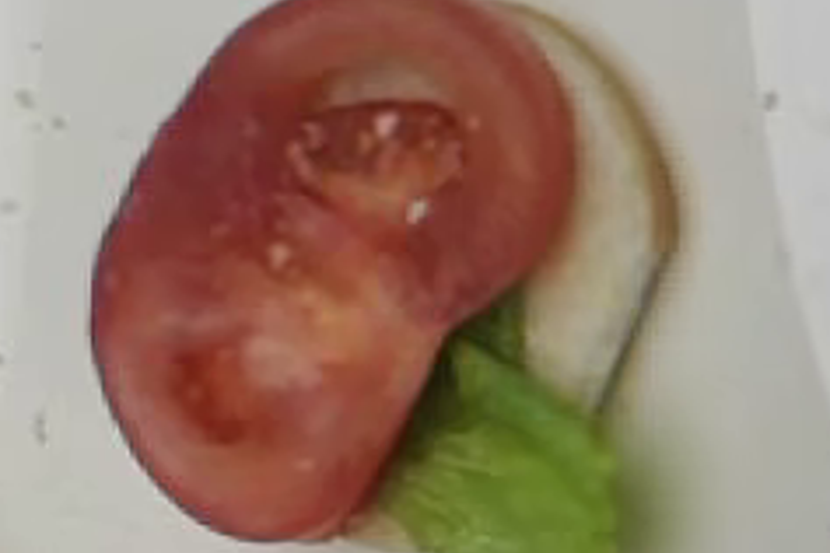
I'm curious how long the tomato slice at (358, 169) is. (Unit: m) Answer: Approximately 0.090 meters
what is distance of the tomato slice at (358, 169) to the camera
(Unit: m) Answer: Approximately 0.259 meters
